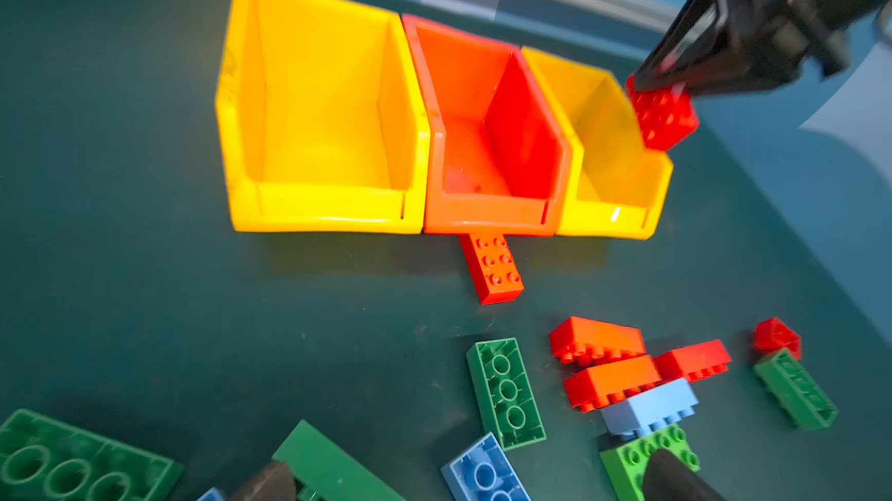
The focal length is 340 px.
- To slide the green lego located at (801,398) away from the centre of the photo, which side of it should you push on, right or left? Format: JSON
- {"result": "left"}
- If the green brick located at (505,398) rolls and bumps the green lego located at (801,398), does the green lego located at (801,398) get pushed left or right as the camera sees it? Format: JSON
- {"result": "right"}
